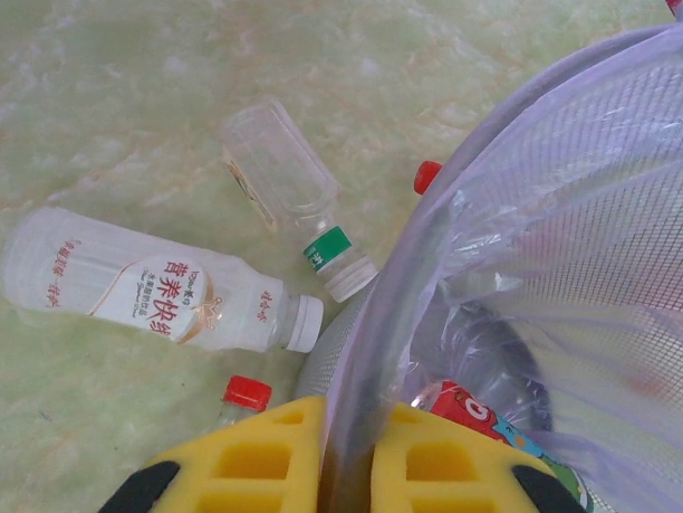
Determine whether the spot at (374, 167) is positioned at a distance of less than 20 cm from the camera. (Y/N)
Answer: N
Is it more than 55 cm from the camera to the spot at (165, 330)? (Y/N)
Answer: N
Less than 80 cm between the lens and the spot at (30, 133)? (Y/N)
Answer: Y
Work out which of the spot at (222, 400) and the spot at (221, 72) is closer to the camera.
Answer: The spot at (222, 400) is the nearer one.
Give me the depth of the spot at (116, 54). Roughly is fine.
Answer: 37 cm or so.
Between the spot at (116, 54) and the spot at (374, 167), how far is it? Roughly is fine.
Answer: Best guess: 25 cm.
does the camera sit more than 20 cm from the spot at (83, 129)
(Y/N)
Answer: Y
